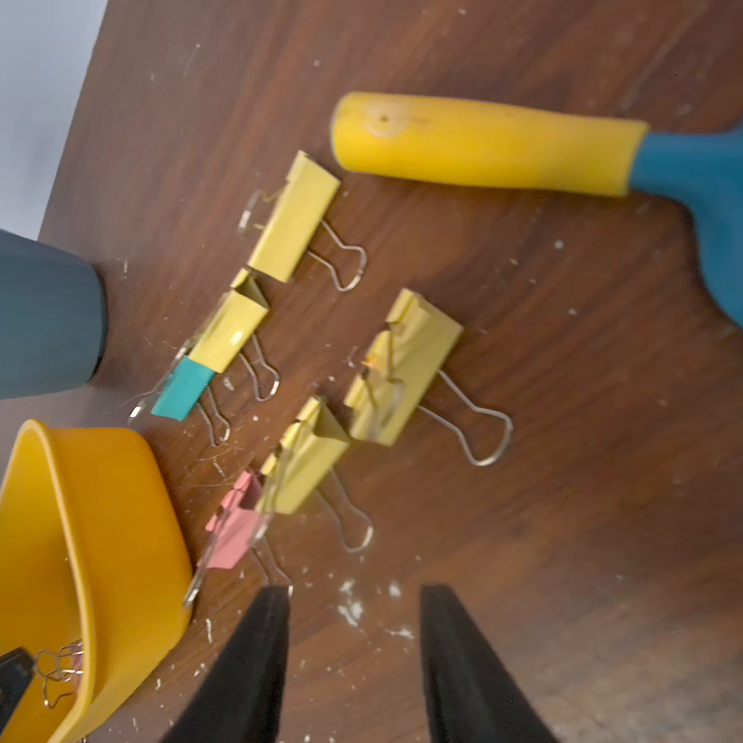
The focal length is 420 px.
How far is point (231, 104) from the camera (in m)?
0.243
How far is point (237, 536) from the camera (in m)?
0.212
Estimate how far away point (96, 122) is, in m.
0.373
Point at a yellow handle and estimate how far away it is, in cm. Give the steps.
Pixel: (482, 143)
Edges: (330, 127), (632, 161)
Size in the image = sqrt((632 - 330)^2 + (161 - 127)^2) = 304 px
Actual size: about 9.7 cm
Distance = focal length * actual size / size in the image = 420 * 9.7 / 304 = 13.4 cm
